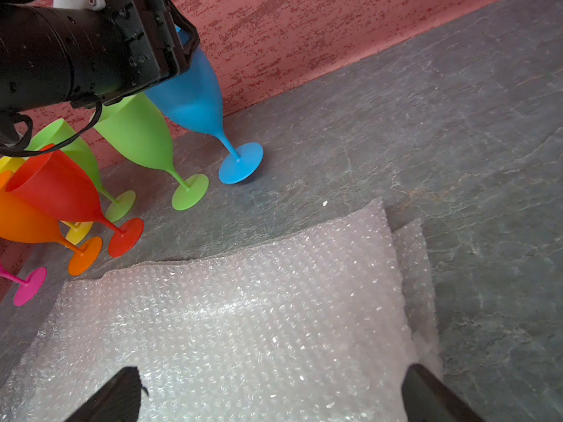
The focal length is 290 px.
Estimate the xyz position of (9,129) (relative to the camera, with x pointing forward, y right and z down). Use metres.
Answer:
(0.168, -0.166, -0.046)

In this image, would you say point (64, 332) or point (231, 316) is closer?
point (231, 316)

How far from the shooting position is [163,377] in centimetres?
26.9

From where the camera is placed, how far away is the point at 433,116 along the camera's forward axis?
0.366 m

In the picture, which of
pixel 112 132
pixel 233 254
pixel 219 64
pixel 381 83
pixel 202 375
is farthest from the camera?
pixel 219 64

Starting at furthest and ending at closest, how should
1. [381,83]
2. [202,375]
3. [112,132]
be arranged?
[381,83] > [112,132] > [202,375]

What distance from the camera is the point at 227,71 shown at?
0.556m

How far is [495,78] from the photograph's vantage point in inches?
14.19

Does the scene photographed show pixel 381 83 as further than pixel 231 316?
Yes

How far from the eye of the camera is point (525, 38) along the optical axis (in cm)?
37.9

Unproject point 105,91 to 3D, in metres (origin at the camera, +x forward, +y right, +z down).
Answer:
(0.226, -0.141, -0.089)

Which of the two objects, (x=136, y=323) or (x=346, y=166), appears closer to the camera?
(x=136, y=323)

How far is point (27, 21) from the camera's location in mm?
169

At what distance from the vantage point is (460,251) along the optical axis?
0.259 m

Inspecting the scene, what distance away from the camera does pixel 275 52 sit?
53.1 cm

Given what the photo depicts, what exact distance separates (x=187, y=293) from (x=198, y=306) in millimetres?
22

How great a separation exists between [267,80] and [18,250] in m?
0.683

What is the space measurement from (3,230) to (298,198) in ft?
1.373

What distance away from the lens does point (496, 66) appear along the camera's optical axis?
0.372 m

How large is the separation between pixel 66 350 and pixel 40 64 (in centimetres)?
30.9

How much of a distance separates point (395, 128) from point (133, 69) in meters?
0.303

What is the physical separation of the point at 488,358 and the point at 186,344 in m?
0.257

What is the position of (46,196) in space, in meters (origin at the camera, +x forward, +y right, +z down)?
(0.357, -0.304, -0.017)
